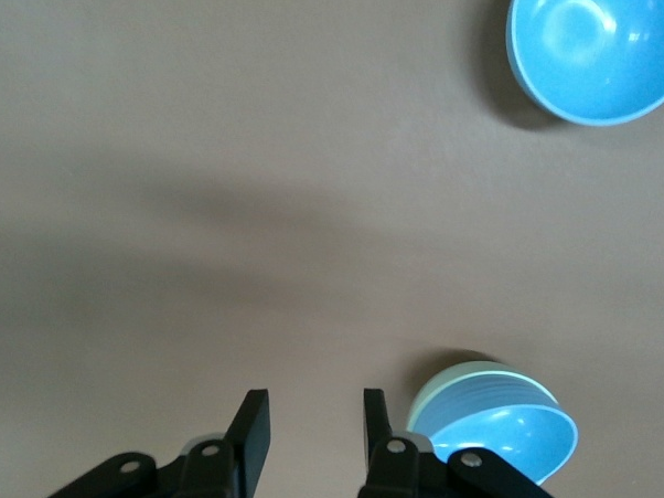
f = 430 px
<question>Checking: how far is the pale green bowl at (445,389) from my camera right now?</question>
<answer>About 34.0 cm</answer>
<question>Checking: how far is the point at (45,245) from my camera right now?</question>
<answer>About 37.0 cm</answer>
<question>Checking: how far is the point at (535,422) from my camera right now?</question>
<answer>About 34.7 cm</answer>
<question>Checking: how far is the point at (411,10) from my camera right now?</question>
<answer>About 32.1 cm</answer>
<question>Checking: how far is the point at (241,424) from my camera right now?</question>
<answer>About 13.4 cm</answer>
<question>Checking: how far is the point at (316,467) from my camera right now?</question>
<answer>About 41.9 cm</answer>
